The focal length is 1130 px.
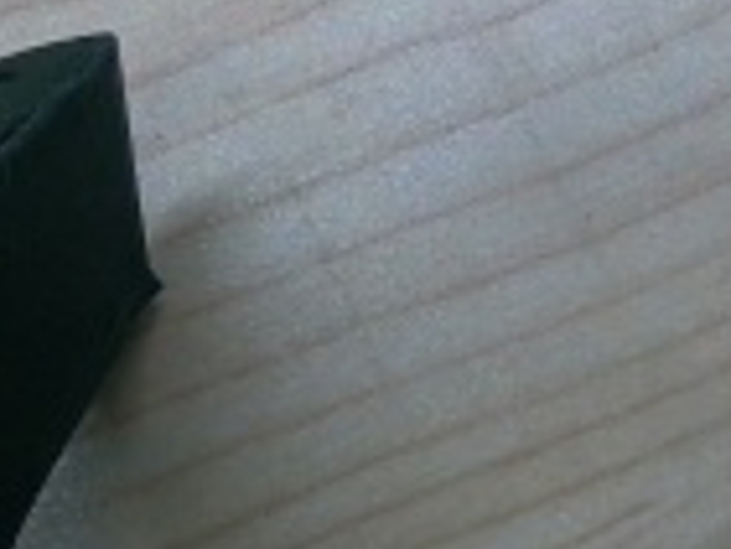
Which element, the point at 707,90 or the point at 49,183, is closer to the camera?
the point at 49,183

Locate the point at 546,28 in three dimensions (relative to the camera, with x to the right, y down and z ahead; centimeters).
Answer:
(1.8, -2.4, 10.7)

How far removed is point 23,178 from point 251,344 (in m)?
0.030

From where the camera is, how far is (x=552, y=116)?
0.105 meters

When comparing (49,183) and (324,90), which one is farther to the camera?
(324,90)

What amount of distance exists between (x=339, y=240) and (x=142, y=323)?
18 millimetres

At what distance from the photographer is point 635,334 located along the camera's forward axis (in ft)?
0.321

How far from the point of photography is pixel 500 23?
10.8 centimetres

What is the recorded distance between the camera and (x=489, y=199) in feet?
0.337

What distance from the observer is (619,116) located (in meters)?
0.104

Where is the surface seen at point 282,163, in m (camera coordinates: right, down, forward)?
(-0.007, -0.011, 0.106)

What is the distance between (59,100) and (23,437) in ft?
0.075

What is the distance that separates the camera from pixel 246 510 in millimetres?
97

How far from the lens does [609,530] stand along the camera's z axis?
93mm

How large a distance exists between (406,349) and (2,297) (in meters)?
0.037

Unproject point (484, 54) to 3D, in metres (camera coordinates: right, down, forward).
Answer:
(0.012, -0.021, 0.107)

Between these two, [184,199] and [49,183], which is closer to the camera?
[49,183]

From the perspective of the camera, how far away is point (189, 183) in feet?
0.348

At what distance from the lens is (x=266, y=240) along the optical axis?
104 millimetres

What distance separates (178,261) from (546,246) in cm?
3.3
